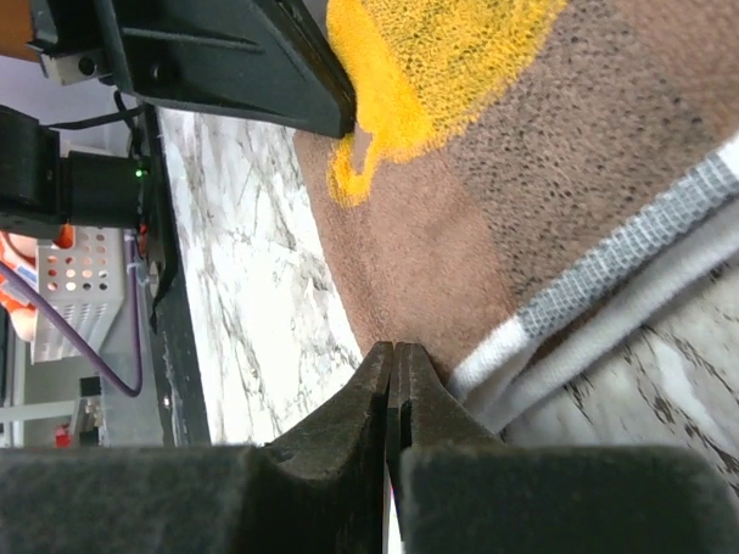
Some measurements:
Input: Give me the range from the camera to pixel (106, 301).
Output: About 629 millimetres.
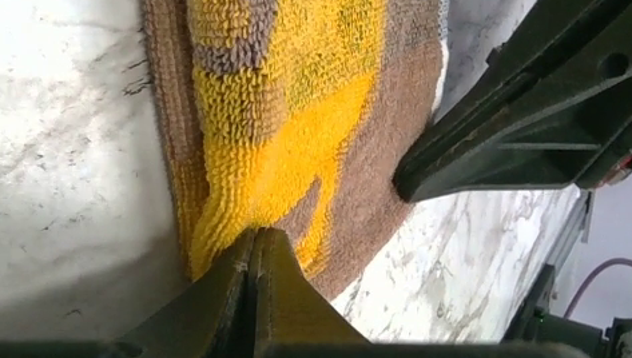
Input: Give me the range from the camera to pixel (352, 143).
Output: About 175 millimetres.
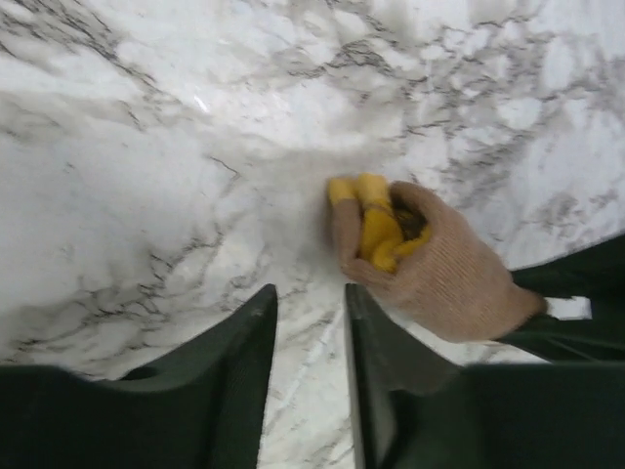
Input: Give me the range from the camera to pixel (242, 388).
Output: About 84 millimetres.
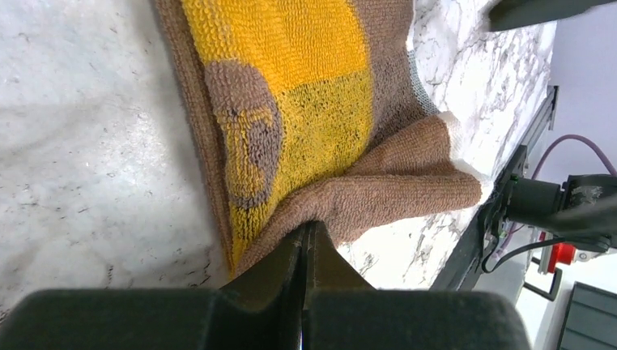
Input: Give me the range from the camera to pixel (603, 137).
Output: About 624 millimetres.
